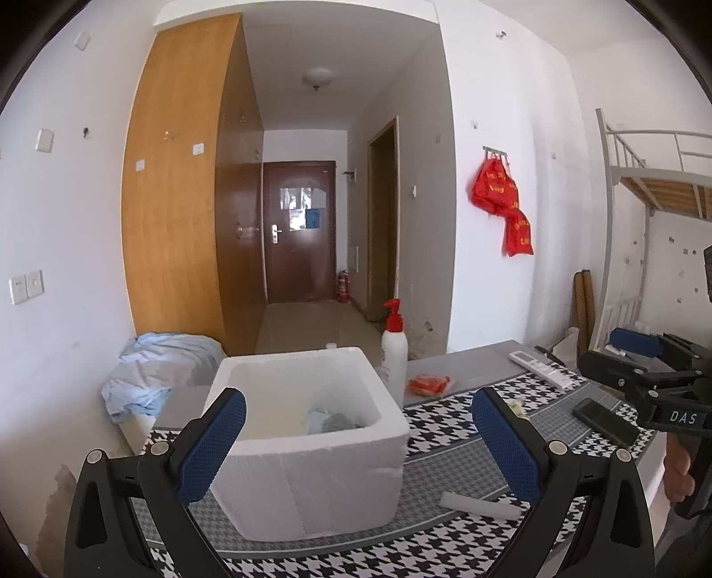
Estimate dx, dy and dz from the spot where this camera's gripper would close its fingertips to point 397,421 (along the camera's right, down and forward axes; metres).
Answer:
(0.033, 0.059, 0.083)

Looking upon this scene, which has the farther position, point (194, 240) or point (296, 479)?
point (194, 240)

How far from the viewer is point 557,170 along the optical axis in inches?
57.93

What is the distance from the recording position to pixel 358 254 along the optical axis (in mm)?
3406

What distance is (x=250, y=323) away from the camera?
2227 mm

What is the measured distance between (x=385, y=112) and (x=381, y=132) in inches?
8.52

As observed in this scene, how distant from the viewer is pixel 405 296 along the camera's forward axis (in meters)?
2.137

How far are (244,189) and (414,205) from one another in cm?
142.0

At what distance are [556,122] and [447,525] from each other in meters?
2.561

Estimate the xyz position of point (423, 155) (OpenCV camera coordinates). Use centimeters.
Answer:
(44.1, -104.2, 160.5)

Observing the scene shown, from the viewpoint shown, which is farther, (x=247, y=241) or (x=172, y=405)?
(x=247, y=241)

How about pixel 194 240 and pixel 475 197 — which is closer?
pixel 194 240

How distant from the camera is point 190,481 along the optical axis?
0.190 ft

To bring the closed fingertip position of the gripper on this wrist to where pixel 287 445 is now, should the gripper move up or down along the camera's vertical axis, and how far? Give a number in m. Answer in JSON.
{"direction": "down", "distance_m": 0.067}

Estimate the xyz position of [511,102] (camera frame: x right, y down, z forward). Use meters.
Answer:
(1.046, -1.412, 1.235)

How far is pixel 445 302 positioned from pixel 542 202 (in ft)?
3.457

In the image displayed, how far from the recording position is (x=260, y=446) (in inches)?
7.01

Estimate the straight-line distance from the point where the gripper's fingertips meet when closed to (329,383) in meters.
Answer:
0.222

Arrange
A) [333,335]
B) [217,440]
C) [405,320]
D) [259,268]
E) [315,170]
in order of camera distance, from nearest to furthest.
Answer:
[217,440]
[405,320]
[333,335]
[259,268]
[315,170]

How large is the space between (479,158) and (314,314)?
102.49 inches

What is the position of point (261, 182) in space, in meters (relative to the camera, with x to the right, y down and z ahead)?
(-1.323, -1.732, 3.301)

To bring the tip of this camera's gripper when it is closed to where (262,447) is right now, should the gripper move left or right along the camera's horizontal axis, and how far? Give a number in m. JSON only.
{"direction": "left", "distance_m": 0.071}

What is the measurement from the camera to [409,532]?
23.2cm

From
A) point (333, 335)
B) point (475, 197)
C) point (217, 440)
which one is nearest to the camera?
point (217, 440)

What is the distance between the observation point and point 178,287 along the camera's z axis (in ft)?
3.981

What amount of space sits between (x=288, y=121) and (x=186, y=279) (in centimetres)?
288.1

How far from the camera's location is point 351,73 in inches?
71.83
